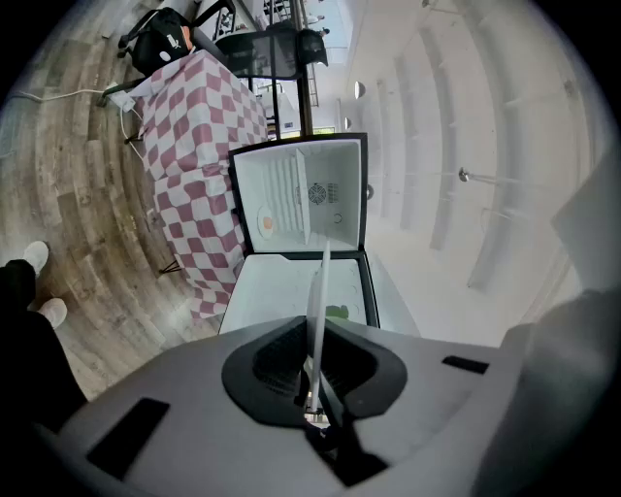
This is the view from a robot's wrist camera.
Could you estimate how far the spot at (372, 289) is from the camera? Roughly 39.6 centimetres.
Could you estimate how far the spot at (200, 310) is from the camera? Roughly 58.8 centimetres.
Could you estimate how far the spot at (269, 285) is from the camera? Roughly 44.1 centimetres.
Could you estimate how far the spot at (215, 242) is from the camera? Roughly 45.3 centimetres.
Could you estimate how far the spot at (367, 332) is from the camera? Roughly 7.8 centimetres.
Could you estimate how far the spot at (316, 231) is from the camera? Roughly 68.9 centimetres.
